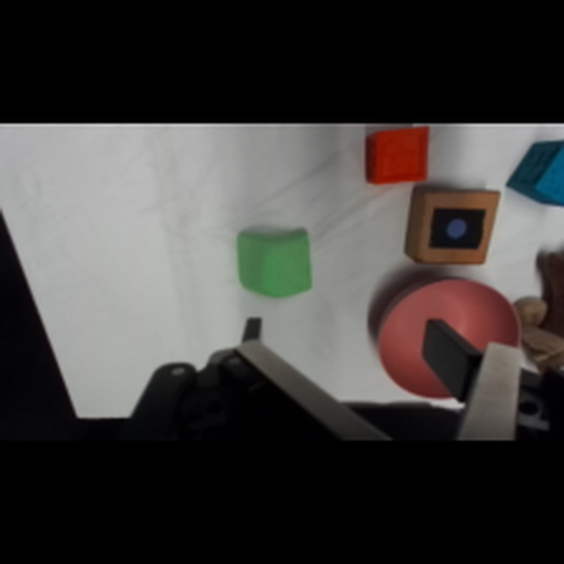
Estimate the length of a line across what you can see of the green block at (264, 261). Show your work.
True size ≈ 10.0 cm
Endpoints: (237, 261), (310, 261)
Size in pixels = 310 - 237 = 73 px
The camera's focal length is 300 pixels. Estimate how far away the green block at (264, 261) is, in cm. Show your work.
Distance = focal length · true size / size in pixels = 300 · 10.0 / 73 = 41.1 cm
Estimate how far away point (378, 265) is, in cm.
42.7
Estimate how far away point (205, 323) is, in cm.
46.9
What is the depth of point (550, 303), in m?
0.416
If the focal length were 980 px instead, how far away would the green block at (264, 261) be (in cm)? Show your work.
Distance = focal length · true size / size in pixels = 980 · 10.0 / 73 = 134.2 cm
